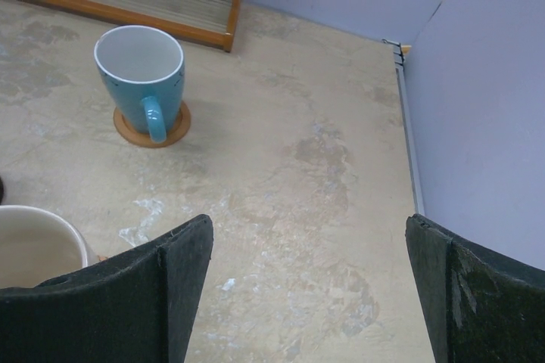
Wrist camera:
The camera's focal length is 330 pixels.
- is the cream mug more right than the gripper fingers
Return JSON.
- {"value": false}
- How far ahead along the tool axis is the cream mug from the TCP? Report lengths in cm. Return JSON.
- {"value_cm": 3.1}
